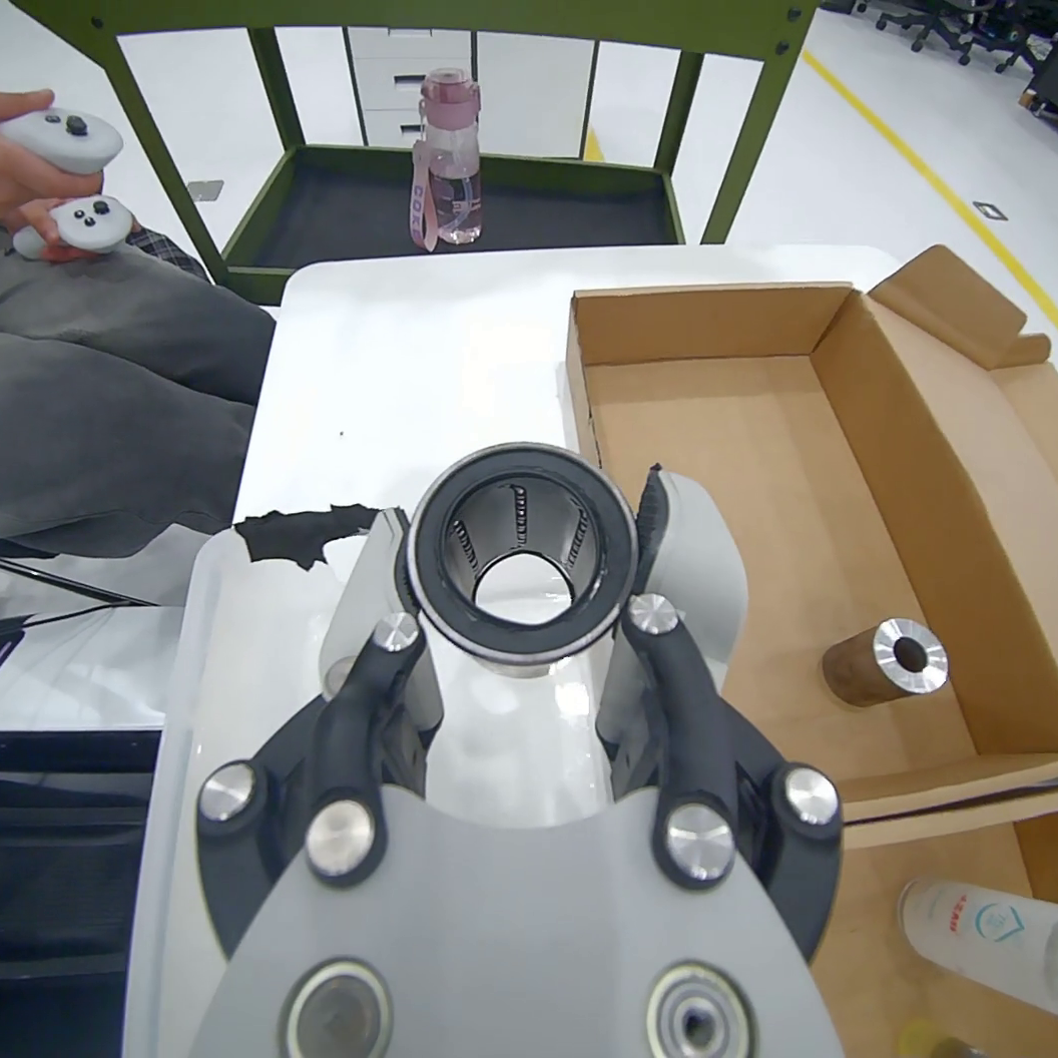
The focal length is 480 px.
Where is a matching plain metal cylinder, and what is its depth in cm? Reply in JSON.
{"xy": [894, 659], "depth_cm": 23.0}
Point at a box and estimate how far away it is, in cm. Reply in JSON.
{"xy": [890, 450], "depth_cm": 31.5}
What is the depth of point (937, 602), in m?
0.281
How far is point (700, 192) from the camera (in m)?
1.593
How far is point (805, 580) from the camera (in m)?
0.302
